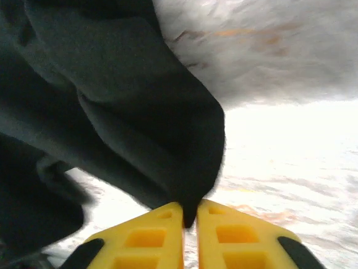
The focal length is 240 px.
### if the hand moves 26 mm straight ahead, does it still fall short of the black t-shirt at pixel column 82, row 83
Return JSON.
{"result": true}

### right of the claw: the black t-shirt at pixel column 82, row 83? Return JSON.
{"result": false}

